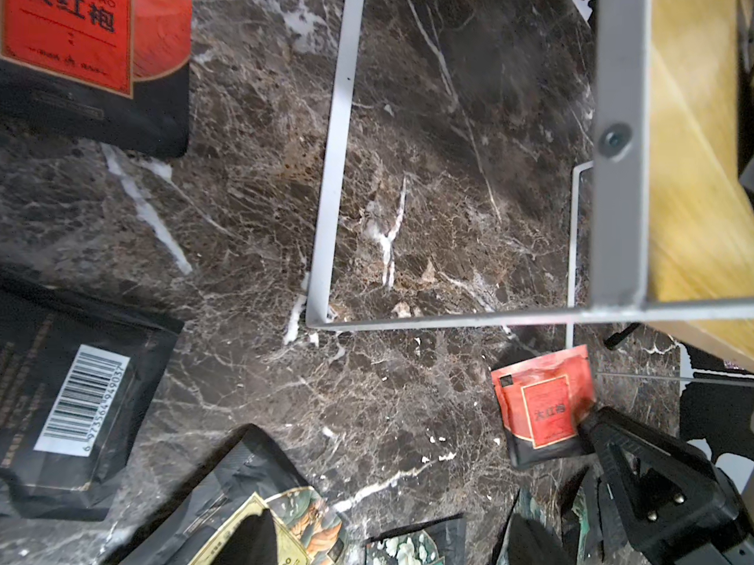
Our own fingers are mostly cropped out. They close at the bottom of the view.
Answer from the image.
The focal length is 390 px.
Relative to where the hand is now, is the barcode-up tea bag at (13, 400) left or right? left
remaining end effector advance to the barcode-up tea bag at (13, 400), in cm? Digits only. 4.2
